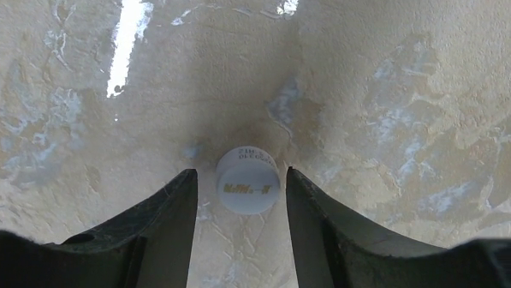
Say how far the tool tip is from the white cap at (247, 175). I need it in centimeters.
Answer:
0.3 cm
